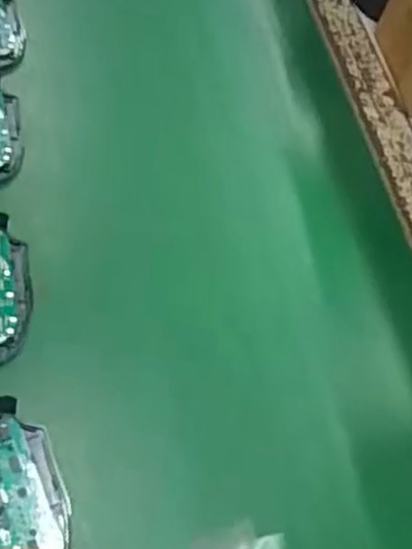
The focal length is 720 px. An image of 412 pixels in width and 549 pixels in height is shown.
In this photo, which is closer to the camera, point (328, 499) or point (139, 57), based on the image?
point (328, 499)

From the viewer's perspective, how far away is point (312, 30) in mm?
754

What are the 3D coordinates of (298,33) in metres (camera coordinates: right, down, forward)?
(0.097, -0.251, 0.747)

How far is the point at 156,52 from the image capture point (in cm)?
69.9

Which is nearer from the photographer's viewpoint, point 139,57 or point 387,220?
point 387,220

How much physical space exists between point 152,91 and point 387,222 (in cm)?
24.8

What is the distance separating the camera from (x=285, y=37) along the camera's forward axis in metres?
0.737

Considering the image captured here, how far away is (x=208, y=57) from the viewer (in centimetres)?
70.4

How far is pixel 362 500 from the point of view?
46.7 centimetres

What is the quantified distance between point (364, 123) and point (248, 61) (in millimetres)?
132

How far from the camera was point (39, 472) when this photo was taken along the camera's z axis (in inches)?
16.56

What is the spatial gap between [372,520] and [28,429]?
0.223m

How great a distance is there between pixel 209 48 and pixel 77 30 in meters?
0.132

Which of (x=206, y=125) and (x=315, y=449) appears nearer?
(x=315, y=449)

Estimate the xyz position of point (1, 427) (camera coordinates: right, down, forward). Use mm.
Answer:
(-122, 91, 428)

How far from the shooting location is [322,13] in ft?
2.529

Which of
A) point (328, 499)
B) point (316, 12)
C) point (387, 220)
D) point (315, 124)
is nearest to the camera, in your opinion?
point (328, 499)

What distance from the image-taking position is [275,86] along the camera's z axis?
0.687m

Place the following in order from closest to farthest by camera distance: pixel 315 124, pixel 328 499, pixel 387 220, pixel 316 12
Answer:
pixel 328 499 < pixel 387 220 < pixel 315 124 < pixel 316 12

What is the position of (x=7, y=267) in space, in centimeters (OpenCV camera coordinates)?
(-13.8, -0.5, 49.7)

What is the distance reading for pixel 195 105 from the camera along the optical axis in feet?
2.164

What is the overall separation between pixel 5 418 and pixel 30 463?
32 millimetres

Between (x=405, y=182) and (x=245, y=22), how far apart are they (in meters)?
0.253
